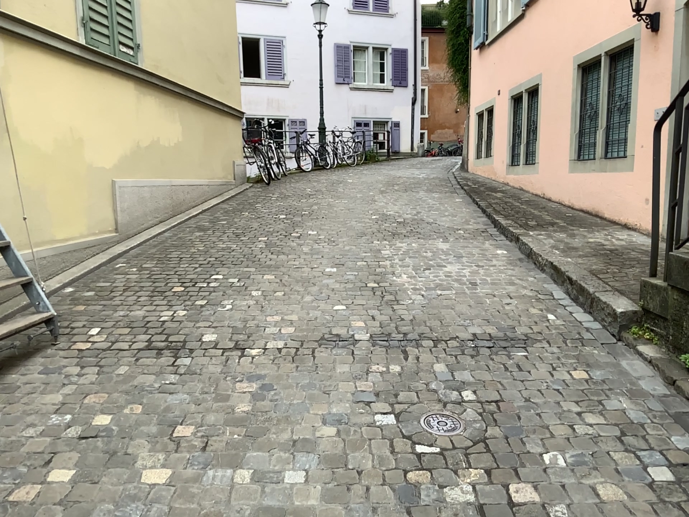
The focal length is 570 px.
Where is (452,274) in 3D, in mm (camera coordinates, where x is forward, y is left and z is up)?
(4691, -930, -130)

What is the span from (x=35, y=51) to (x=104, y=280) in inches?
70.4

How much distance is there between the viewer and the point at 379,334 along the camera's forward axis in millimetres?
3467

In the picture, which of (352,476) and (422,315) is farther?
(422,315)

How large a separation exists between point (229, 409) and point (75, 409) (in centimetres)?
70

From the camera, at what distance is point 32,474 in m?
2.13

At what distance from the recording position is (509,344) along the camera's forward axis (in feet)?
10.8

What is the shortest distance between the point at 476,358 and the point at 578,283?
1341 mm

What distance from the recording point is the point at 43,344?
3.28 meters

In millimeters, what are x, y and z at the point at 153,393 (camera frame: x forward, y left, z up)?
(2752, 892, -646)

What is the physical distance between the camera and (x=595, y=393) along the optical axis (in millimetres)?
2744

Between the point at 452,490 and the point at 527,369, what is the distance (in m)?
1.11

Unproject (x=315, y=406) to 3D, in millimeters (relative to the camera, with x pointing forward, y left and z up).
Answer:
(2629, 110, -679)

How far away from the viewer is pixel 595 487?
2096mm

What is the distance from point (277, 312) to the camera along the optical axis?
3.81 m

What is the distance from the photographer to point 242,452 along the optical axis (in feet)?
7.52

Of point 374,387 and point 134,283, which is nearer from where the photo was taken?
point 374,387

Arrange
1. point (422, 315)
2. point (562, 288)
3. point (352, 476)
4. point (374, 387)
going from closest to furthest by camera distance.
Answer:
point (352, 476)
point (374, 387)
point (422, 315)
point (562, 288)

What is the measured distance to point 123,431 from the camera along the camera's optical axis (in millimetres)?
2438

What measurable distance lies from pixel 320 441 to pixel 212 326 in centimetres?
144

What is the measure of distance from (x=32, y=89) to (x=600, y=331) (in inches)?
169

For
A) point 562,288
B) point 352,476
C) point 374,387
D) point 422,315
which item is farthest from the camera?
point 562,288

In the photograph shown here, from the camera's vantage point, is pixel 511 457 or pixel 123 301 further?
pixel 123 301
